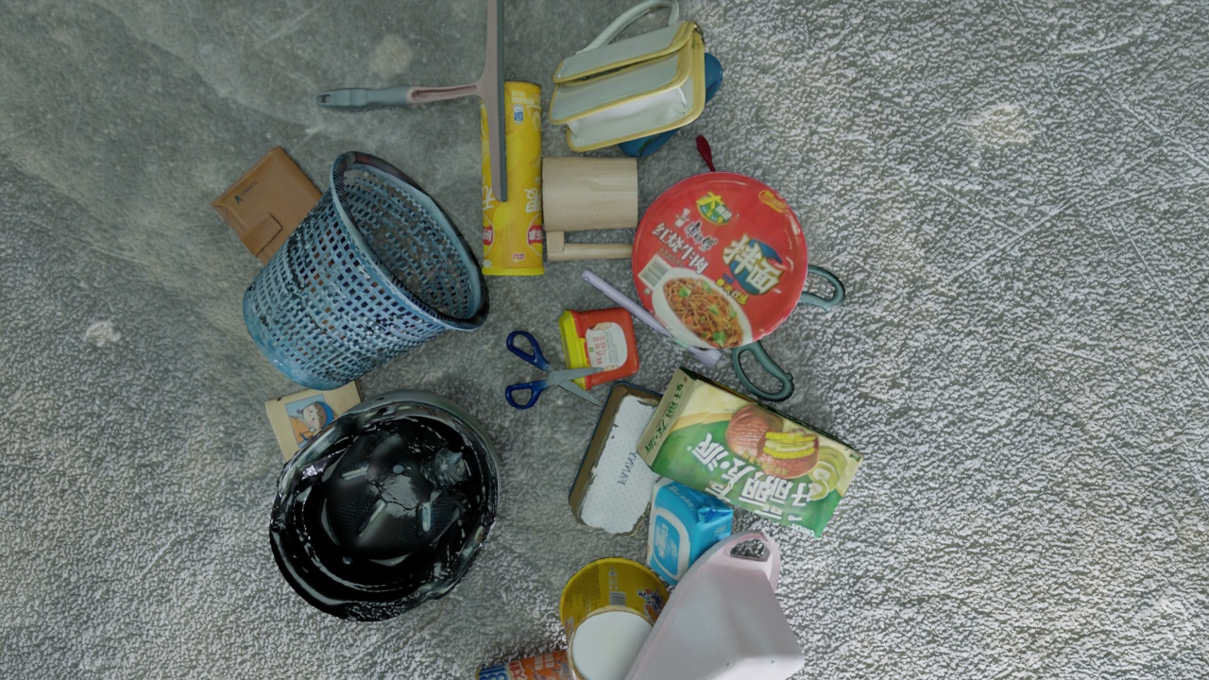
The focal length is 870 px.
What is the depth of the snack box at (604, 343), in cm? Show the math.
Opposite edges: (575, 311), (588, 390)
Real span parallel to the image plane ~ 9.2 cm
Apparent span = sqrt((588 - 575)**2 + (390 - 311)**2) = 80 px
Depth = focal length * real span / apparent span = 870 * 9.2 / 80 = 100.0 cm
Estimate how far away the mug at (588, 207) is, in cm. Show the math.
Opposite edges: (590, 157), (590, 259)
Real span parallel to the image plane ~ 11.6 cm
Apparent span = 259 - 157 = 102 px
Depth = focal length * real span / apparent span = 870 * 11.6 / 102 = 98.9 cm
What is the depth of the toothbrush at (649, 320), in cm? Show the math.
Opposite edges: (583, 277), (717, 361)
Real span parallel to the image plane ~ 18.6 cm
Apparent span = sqrt((717 - 583)**2 + (361 - 277)**2) = 158 px
Depth = focal length * real span / apparent span = 870 * 18.6 / 158 = 102.4 cm
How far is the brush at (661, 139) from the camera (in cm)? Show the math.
Opposite edges: (720, 61), (629, 156)
Real span parallel to the image plane ~ 14.6 cm
Apparent span = sqrt((720 - 629)**2 + (156 - 61)**2) = 132 px
Depth = focal length * real span / apparent span = 870 * 14.6 / 132 = 96.2 cm
